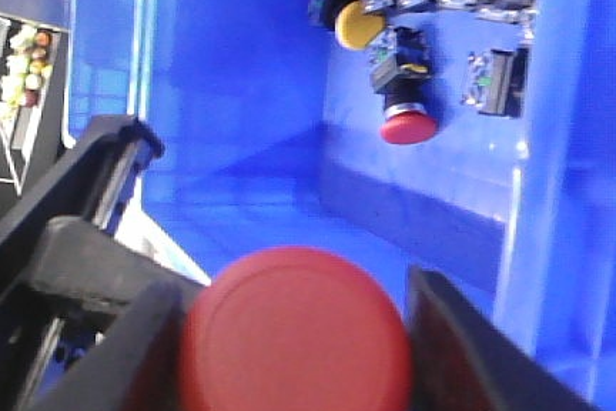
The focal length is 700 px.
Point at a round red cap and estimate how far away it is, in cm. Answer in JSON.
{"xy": [297, 367], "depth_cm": 9.9}
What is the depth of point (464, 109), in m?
0.43
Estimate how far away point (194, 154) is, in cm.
55.9
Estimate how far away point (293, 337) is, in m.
0.10
